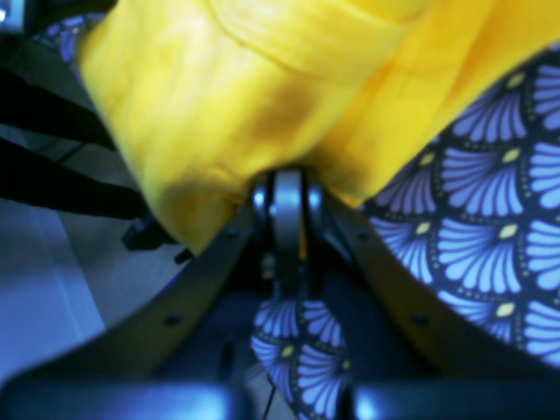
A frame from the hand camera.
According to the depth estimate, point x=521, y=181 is 4 in from the camera.
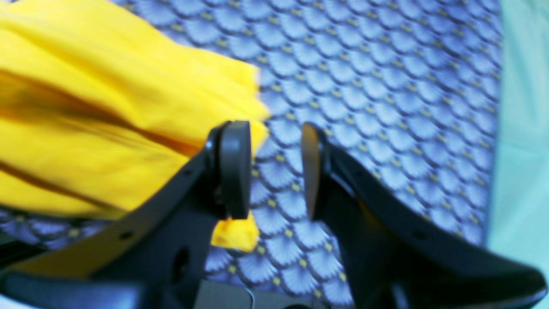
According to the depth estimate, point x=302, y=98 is 9 in from the camera.
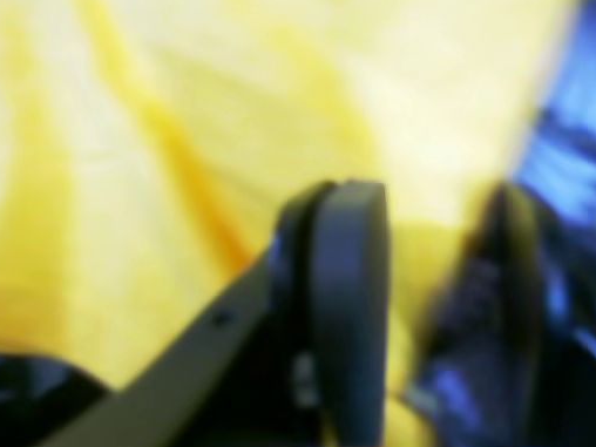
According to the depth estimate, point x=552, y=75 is 4 in from the camera.
